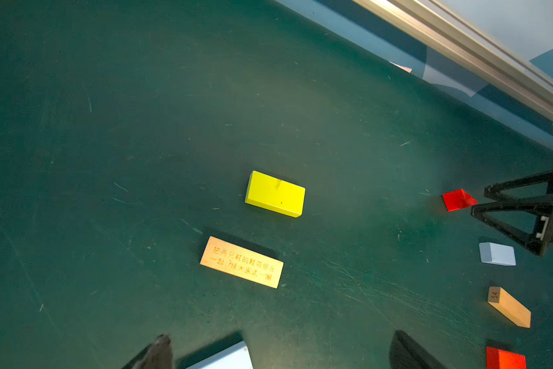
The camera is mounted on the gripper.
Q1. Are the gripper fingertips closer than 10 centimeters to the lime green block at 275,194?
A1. No

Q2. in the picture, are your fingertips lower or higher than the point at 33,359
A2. Higher

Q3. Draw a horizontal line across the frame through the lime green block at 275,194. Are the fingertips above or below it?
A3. Below

